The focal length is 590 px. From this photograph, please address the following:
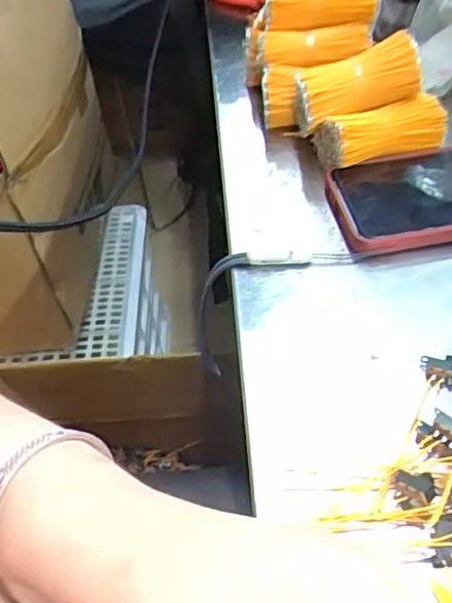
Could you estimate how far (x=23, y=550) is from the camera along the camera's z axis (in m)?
0.18

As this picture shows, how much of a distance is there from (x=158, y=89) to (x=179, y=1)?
0.57m

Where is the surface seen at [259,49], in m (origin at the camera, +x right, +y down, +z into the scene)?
(0.025, -0.189, 0.446)

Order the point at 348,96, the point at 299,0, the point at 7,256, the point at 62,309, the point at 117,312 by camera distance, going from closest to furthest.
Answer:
1. the point at 348,96
2. the point at 299,0
3. the point at 7,256
4. the point at 62,309
5. the point at 117,312

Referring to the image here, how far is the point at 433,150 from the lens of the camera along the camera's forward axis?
0.40m

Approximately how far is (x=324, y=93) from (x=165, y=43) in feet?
2.51

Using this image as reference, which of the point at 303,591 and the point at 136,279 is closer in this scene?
the point at 303,591

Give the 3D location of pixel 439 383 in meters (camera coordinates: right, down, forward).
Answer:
(0.104, 0.040, 0.285)

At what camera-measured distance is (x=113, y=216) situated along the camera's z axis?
3.541 feet

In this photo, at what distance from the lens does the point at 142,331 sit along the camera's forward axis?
101.3 centimetres

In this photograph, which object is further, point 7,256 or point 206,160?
point 206,160

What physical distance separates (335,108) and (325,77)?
2.2 cm

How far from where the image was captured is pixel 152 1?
1.10 m

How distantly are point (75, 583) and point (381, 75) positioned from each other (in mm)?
351

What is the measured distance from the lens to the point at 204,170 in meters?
1.59

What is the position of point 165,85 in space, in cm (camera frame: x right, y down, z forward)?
(-12.5, -44.8, 124.3)

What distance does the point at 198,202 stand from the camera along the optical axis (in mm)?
1643

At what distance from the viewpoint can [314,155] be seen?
426 millimetres

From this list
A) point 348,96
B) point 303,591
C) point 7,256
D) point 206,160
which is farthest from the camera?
point 206,160

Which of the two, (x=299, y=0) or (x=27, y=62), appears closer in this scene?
(x=299, y=0)

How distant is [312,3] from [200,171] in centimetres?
117.7

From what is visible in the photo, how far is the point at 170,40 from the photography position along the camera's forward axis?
103.6cm
